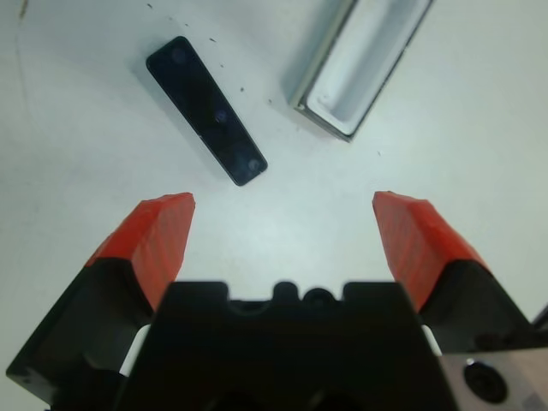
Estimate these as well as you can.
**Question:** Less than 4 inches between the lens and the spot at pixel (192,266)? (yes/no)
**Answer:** no

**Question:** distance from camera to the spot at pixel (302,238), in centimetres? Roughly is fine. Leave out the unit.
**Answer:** 23

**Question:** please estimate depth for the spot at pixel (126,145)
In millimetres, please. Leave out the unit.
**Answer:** 162

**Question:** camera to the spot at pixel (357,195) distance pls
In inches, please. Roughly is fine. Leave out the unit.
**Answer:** 9

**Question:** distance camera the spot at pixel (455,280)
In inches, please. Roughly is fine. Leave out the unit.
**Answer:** 3

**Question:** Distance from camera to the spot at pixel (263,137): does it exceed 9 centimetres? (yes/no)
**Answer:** yes

